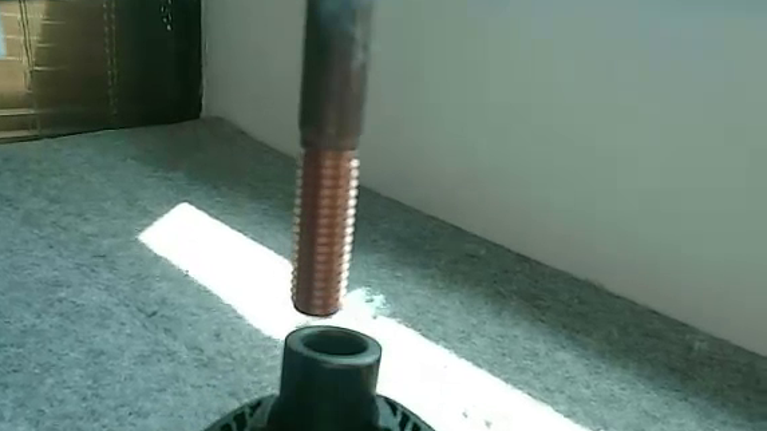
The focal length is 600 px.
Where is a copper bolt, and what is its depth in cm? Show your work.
Pixel: (325, 209)
Endpoints: (314, 315), (330, 152)
Size in pixels = √((330 − 314)² + (315 − 152)²) = 164 px
True size ≈ 2.8 cm
Depth = focal length × true size / size in pixels = 600 × 2.8 / 164 = 10.2 cm
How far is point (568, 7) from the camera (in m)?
0.440
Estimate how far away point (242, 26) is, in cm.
67.9
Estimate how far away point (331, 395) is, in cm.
11.3
